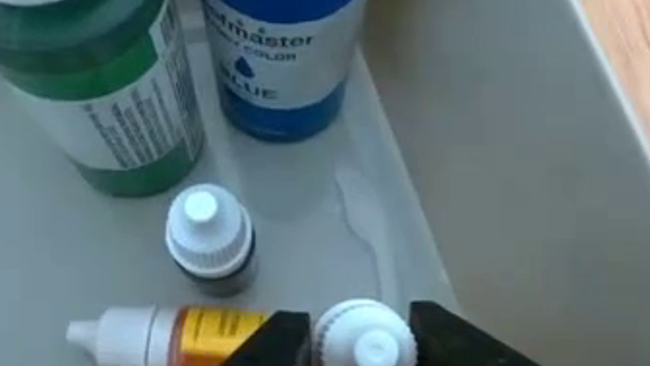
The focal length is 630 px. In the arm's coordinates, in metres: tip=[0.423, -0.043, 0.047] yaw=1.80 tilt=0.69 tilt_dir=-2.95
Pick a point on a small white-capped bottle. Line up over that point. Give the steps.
Small white-capped bottle: pixel (362, 351)
Spot straight below the gripper: (361, 324)
Offset right in the image ≈ -0.003 m
Offset up in the image ≈ -0.007 m
Image right, in the arm's axes = (cos(yaw), sin(yaw)) = (cos(1.80), sin(1.80)) = (-0.227, 0.974)
Image up, in the arm's axes = (-sin(yaw), cos(yaw)) = (-0.974, -0.227)
Move = offset right * image right + offset up * image up = -0.003 * (-0.227, 0.974) + (-0.007) * (-0.974, -0.227) = (0.007, -0.001) m
Target = tip + move = (0.423, -0.043) + (0.007, -0.001) = (0.430, -0.044) m
Length of the move = sqrt(0.007^2 + (-0.001)^2) = 0.007 m
Lined up before moving (within 0.02 m)? 0.007 < 0.02, so yes
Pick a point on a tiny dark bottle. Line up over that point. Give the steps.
Tiny dark bottle: pixel (207, 235)
Spot straight below the gripper: (361, 324)
Offset right in the image ≈ -0.029 m
Offset up in the image ≈ 0.017 m
Image right, in the arm's axes = (cos(yaw), sin(yaw)) = (cos(1.80), sin(1.80)) = (-0.227, 0.974)
Image up, in the arm's axes = (-sin(yaw), cos(yaw)) = (-0.974, -0.227)
Move = offset right * image right + offset up * image up = -0.029 * (-0.227, 0.974) + 0.017 * (-0.974, -0.227) = (-0.010, -0.032) m
Target = tip + move = (0.423, -0.043) + (-0.010, -0.032) = (0.413, -0.075) m
Length of the move = sqrt((-0.010)^2 + (-0.032)^2) = 0.034 m
Lined up before moving (within 0.02 m)? 0.034 >= 0.02, so no
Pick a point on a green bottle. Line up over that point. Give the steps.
Green bottle: pixel (62, 22)
Spot straight below the gripper: (361, 324)
Offset right in the image ≈ -0.046 m
Offset up in the image ≈ 0.036 m
Image right, in the arm's axes = (cos(yaw), sin(yaw)) = (cos(1.80), sin(1.80)) = (-0.227, 0.974)
Image up, in the arm's axes = (-sin(yaw), cos(yaw)) = (-0.974, -0.227)
Move = offset right * image right + offset up * image up = -0.046 * (-0.227, 0.974) + 0.036 * (-0.974, -0.227) = (-0.025, -0.053) m
Target = tip + move = (0.423, -0.043) + (-0.025, -0.053) = (0.398, -0.096) m
Length of the move = sqrt((-0.025)^2 + (-0.053)^2) = 0.059 m
Lined up before moving (within 0.02 m)? 0.059 >= 0.02, so no
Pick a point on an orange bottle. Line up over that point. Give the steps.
Orange bottle: pixel (163, 343)
Spot straight below the gripper: (361, 324)
Offset right in the image ≈ -0.041 m
Offset up in the image ≈ 0.000 m
Image right, in the arm's axes = (cos(yaw), sin(yaw)) = (cos(1.80), sin(1.80)) = (-0.227, 0.974)
Image up, in the arm's axes = (-sin(yaw), cos(yaw)) = (-0.974, -0.227)
Move = offset right * image right + offset up * image up = -0.041 * (-0.227, 0.974) + 0.000 * (-0.974, -0.227) = (0.009, -0.040) m
Target = tip + move = (0.423, -0.043) + (0.009, -0.040) = (0.432, -0.083) m
Length of the move = sqrt(0.009^2 + (-0.040)^2) = 0.041 m
Lined up before moving (within 0.02 m)? 0.041 >= 0.02, so no
